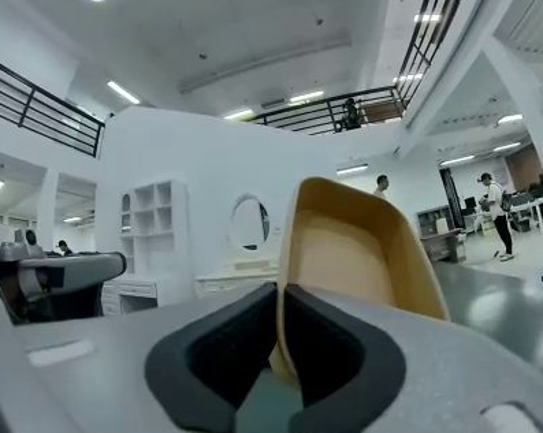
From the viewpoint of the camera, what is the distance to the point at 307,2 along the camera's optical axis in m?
3.056

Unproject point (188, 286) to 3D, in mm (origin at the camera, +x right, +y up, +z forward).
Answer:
(-969, -830, 2333)

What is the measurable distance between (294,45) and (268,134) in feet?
13.479

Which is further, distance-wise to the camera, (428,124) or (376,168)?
(376,168)

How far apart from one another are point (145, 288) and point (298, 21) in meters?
5.886

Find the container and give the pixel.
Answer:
(359,250)

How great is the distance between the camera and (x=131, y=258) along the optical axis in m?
2.461

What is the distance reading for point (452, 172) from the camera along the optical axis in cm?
500.8

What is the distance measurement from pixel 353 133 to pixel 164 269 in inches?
145.62

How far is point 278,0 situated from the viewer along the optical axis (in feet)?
9.924

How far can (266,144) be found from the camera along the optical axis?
2.270 metres

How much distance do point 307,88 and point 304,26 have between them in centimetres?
221.6

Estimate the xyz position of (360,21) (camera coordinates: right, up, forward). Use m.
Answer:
(2.045, 4.436, 3.234)

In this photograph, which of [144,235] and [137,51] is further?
[137,51]

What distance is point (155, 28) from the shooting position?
3.294 m

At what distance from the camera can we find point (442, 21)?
57.05 inches

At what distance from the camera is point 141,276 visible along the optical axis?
2.212m

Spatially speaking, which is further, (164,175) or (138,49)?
(138,49)
